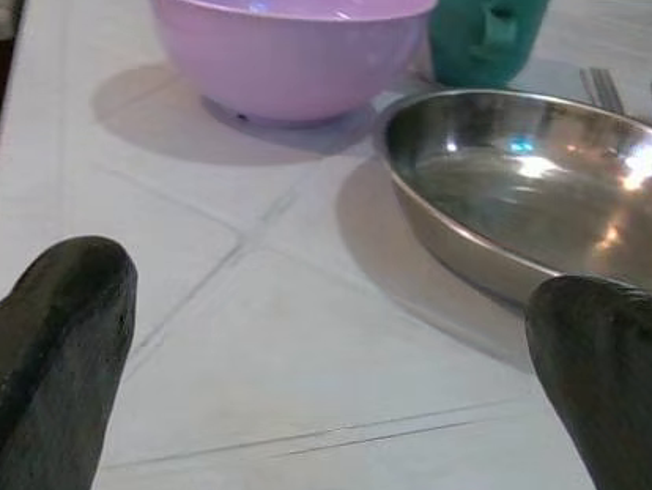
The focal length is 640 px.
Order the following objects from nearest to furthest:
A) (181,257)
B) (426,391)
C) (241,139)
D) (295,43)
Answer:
(426,391) → (181,257) → (295,43) → (241,139)

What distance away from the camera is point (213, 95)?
12.01 inches

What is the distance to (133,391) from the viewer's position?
0.562ft

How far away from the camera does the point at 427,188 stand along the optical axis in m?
0.275

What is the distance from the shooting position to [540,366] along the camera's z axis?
4.01 inches

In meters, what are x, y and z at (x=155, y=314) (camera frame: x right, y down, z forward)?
(-0.053, 0.022, 0.197)

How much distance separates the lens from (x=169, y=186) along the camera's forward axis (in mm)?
261

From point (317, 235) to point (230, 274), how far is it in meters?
0.042

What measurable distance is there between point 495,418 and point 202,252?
112 millimetres

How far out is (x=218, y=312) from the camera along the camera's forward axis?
0.662 ft

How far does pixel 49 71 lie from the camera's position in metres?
0.347

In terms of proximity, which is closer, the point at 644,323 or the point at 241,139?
the point at 644,323

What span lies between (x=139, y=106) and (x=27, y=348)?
0.279 meters

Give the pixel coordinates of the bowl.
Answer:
[292,24]

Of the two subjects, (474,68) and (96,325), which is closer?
(96,325)

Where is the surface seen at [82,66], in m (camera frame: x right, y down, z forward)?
(-0.140, -0.102, 0.359)

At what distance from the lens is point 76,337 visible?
0.073 m

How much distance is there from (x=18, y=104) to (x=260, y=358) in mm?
208
